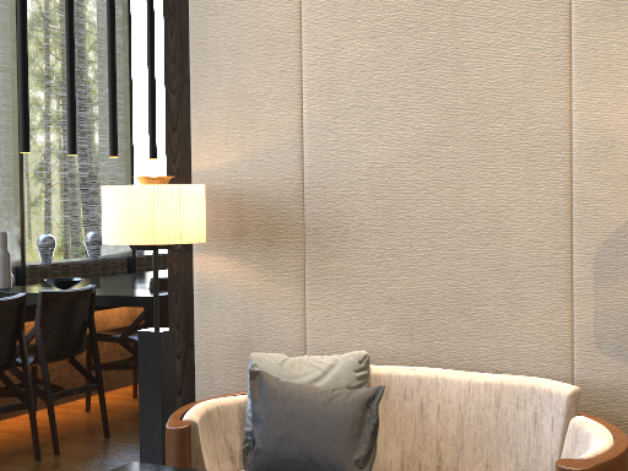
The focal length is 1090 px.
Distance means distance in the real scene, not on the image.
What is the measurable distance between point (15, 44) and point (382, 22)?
5.06 m

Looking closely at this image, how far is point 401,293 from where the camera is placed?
3.83 meters

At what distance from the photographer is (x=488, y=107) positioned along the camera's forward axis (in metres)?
3.67

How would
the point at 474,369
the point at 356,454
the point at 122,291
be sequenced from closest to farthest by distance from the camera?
the point at 356,454
the point at 474,369
the point at 122,291

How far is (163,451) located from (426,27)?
1.76 m

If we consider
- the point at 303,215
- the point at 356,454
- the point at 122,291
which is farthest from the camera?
the point at 122,291

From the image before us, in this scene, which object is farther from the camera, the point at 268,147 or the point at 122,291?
the point at 122,291

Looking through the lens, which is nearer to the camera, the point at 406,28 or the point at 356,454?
the point at 356,454

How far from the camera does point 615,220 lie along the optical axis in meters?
3.52

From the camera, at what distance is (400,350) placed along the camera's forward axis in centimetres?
383

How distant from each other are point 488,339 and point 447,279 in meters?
0.25

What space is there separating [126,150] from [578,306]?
6.55 meters

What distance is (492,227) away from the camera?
368 centimetres

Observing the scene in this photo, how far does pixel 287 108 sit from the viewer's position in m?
3.99

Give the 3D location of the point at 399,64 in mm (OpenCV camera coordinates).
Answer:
(294, -595, 3802)

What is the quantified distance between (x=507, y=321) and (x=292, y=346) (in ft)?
2.65

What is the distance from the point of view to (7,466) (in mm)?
5140

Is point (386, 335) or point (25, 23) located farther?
point (25, 23)

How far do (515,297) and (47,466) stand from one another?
2610 millimetres

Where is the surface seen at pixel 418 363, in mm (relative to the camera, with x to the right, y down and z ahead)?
(363, 446, 3809)

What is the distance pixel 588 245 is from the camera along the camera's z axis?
3555 mm

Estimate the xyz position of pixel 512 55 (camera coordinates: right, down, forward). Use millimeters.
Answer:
(651, -593, 3637)

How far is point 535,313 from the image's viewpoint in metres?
3.63
